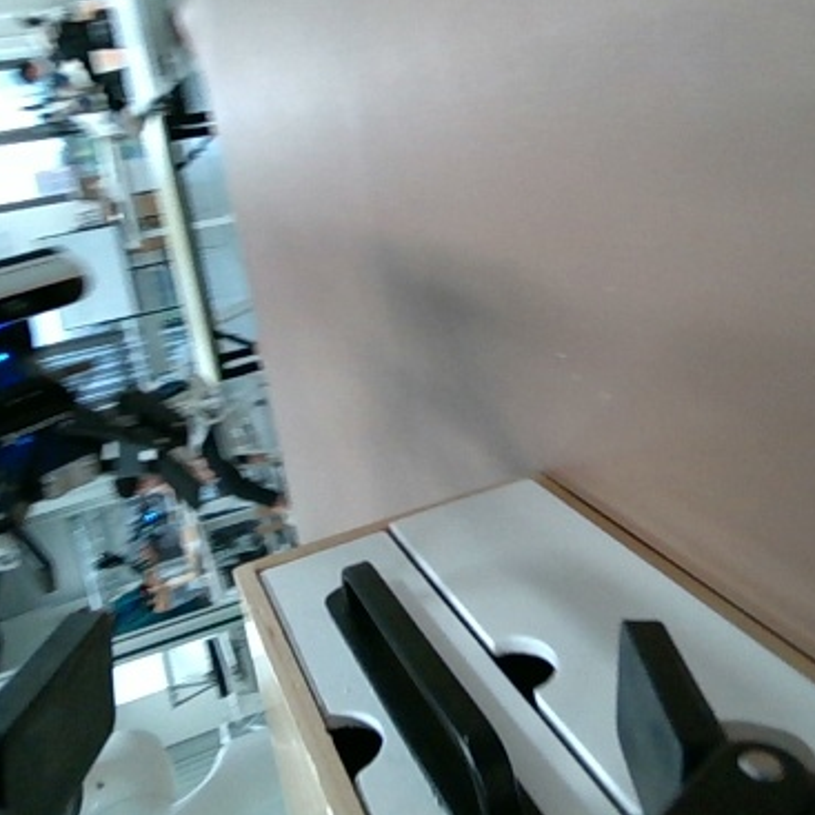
(1) Would you say the black handle seen at [425, 720] is left or right of the gripper?
Solution: Right
(2) Teleop check — nudging the hand 28 centimetres forward, would it still be short of the black handle seen at [425, 720]? Return a boolean.
Solution: False
